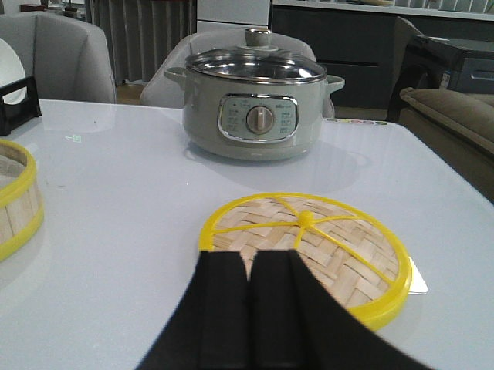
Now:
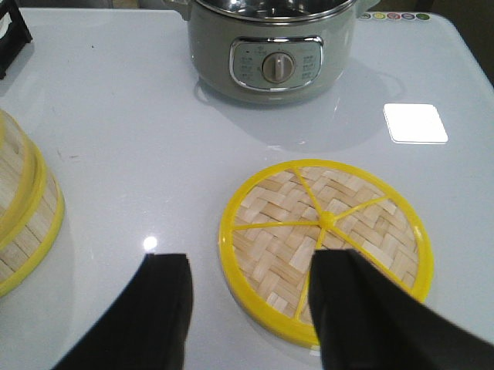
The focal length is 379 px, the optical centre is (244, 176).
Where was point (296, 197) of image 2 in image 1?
[276, 210]
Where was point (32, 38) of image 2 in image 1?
[41, 114]
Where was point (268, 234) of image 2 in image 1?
[249, 233]
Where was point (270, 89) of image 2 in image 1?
[253, 140]
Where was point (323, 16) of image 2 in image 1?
[296, 81]
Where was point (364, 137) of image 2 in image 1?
[338, 188]
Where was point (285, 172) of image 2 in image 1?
[266, 198]
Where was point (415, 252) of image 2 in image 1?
[394, 256]
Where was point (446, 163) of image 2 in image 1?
[415, 207]
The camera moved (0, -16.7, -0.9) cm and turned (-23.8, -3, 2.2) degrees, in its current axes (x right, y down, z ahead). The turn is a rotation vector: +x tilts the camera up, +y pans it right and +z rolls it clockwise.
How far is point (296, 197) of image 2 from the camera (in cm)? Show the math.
In image 1: (276, 210)
Lens distortion: small
With the camera's turn undone = (276, 210) rotated by (23.8, 3, -2.2) degrees = (297, 46)
Disparity in y = 46 − 197 = -151 px
Pixels from centre = 46 − 176 = -130 px
Depth = (focal length × move down − pixels from centre × move ahead) / disparity = (379 × (-16.7) − (-130) × (-0.9)) / (-151) = (-6329.3 − 117) / (-151) = -6446.3 / (-151) = 42.7 cm
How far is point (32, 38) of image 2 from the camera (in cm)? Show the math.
In image 1: (41, 114)
Lens distortion: small
With the camera's turn undone = (41, 114) rotated by (23.8, 3, -2.2) degrees = (29, -57)
Disparity in y = -57 − 38 = -95 px
Pixels from centre = -57 − 176 = -233 px
Depth = (focal length × move down − pixels from centre × move ahead) / disparity = (379 × (-16.7) − (-233) × (-0.9)) / (-95) = (-6329.3 − 209.7) / (-95) = -6539 / (-95) = 68.8 cm
